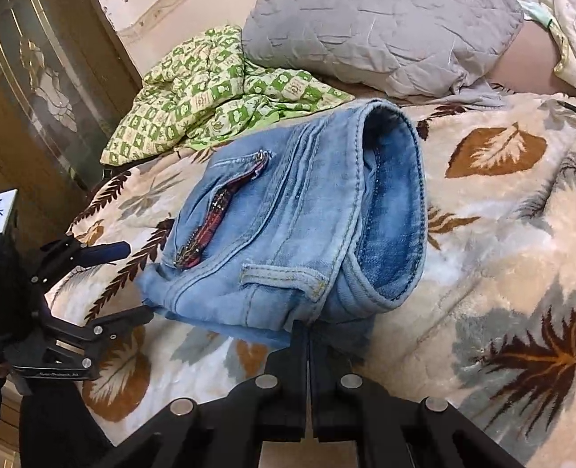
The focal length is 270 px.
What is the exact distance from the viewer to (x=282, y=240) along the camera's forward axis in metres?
0.163

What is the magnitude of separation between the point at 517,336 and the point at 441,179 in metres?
0.179

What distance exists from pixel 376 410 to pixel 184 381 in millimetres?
181

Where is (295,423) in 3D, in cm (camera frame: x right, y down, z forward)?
(0.1, 5.2, 6.3)

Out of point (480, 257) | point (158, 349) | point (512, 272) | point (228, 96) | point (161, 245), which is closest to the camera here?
point (512, 272)

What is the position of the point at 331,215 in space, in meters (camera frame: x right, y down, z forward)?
(0.024, -0.011, 0.153)

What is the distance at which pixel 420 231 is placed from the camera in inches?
6.26

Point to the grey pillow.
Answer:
[379, 17]

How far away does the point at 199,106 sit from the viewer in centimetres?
51.1

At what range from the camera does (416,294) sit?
173 mm

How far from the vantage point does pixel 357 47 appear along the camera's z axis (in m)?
0.367

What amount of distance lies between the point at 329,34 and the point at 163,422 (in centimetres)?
53.7

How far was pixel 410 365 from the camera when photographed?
0.136 meters

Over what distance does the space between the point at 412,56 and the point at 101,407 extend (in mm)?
610

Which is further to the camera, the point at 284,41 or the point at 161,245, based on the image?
the point at 284,41

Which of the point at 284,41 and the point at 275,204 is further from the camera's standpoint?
the point at 284,41

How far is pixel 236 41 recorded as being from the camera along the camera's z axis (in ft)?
1.776

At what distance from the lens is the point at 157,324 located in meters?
0.241
